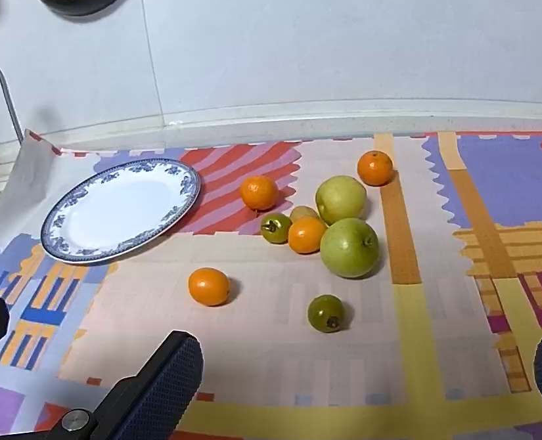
**I want to know how far the blue-rimmed white plate @ (121, 209) is from the camera. (Unit: cm) Number only.**
48.5

**What's the camera's distance to the spot at (277, 32)? (Unit: cm) Number only.**
48.3

**Looking at this photo, is the spot at (301, 210) or the spot at (301, 297) farther from where the picture was taken?**
spot at (301, 210)

